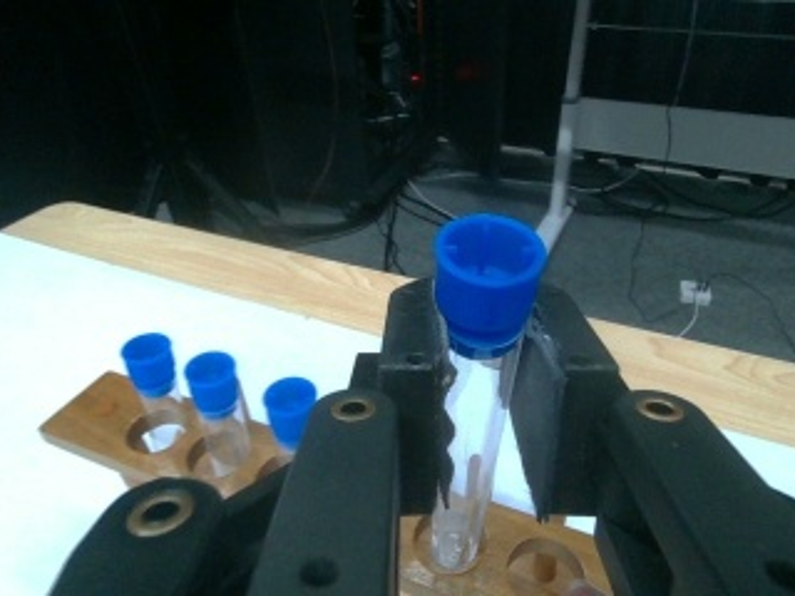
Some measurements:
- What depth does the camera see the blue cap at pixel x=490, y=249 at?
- roughly 7.0 centimeters
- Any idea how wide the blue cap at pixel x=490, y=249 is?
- roughly 1.2 centimeters
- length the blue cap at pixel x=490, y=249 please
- roughly 1.9 centimeters
